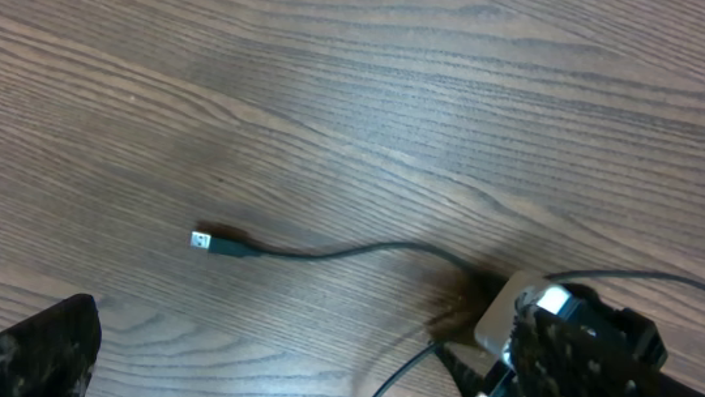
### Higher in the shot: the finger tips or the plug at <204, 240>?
The plug at <204, 240>.

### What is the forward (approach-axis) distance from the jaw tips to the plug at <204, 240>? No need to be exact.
Around 0.17 meters.

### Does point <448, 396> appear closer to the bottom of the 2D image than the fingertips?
Yes.

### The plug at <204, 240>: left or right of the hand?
Left.

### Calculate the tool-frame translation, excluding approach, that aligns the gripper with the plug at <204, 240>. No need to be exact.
0.07 meters to the left; 0.10 meters down.

